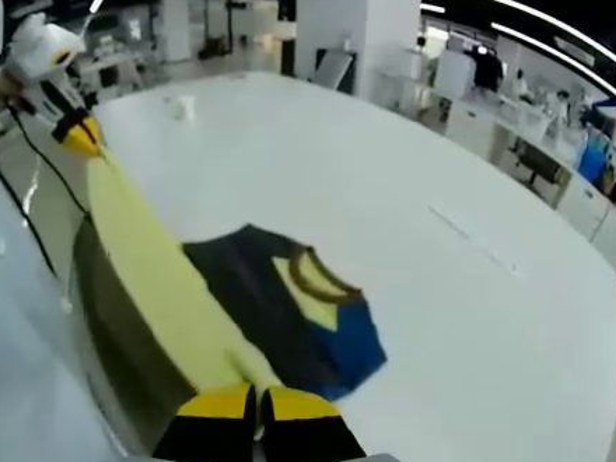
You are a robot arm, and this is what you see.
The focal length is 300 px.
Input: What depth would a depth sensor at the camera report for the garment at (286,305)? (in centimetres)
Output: 41.8 cm.
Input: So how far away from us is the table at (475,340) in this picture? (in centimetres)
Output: 40.8 cm.
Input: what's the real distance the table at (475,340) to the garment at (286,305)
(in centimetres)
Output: 31.7 cm.
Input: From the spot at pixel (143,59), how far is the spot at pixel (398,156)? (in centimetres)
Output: 541.5 cm.
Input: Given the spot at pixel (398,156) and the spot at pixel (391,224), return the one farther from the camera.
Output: The spot at pixel (398,156).
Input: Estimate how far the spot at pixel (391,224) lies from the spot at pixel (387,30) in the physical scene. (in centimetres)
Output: 287.4 cm.
